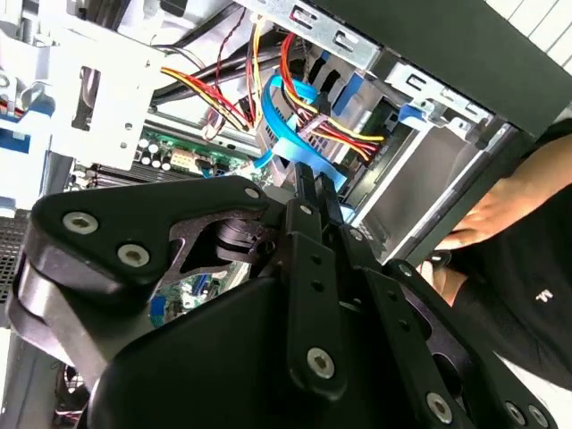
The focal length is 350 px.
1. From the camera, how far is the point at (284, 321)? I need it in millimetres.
~74 mm.
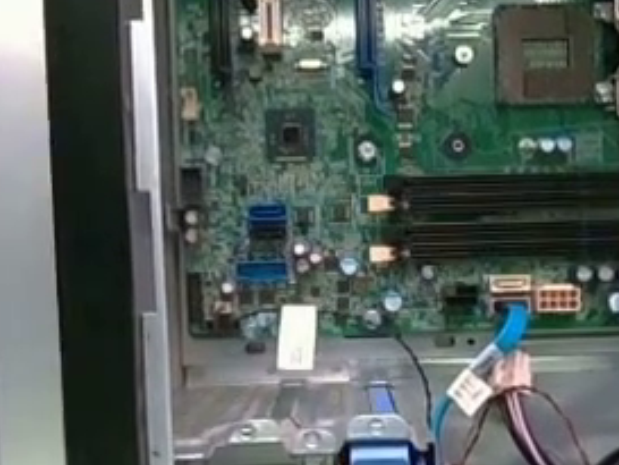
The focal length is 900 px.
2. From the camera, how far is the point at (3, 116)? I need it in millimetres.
~415 mm.
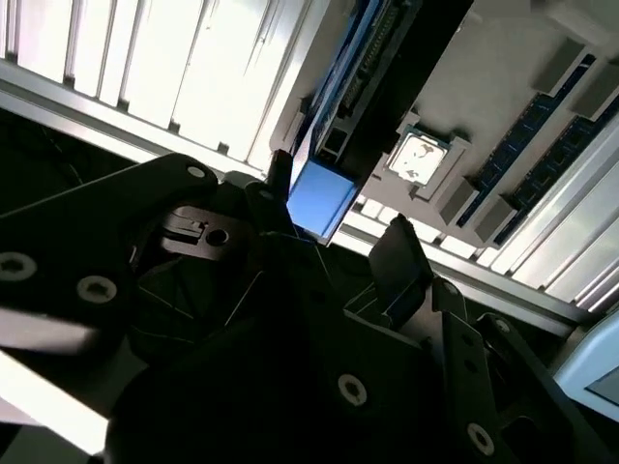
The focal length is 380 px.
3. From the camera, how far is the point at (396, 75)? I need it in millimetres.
~125 mm.
